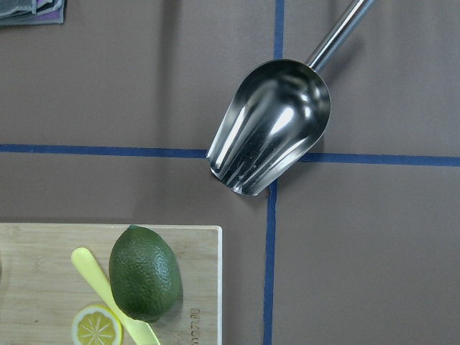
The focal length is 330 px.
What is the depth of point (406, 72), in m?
0.36
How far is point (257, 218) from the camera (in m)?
0.37
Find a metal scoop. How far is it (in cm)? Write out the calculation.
Location: (277, 116)
Endpoints: (256, 69), (330, 110)
Span in pixels = sqrt((330 - 256)^2 + (110 - 69)^2) = 85 px
Actual span ≈ 8.5 cm
Depth = focal length * actual span / span in pixels = 330 * 8.5 / 85 = 33.0 cm
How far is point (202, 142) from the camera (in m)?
0.38
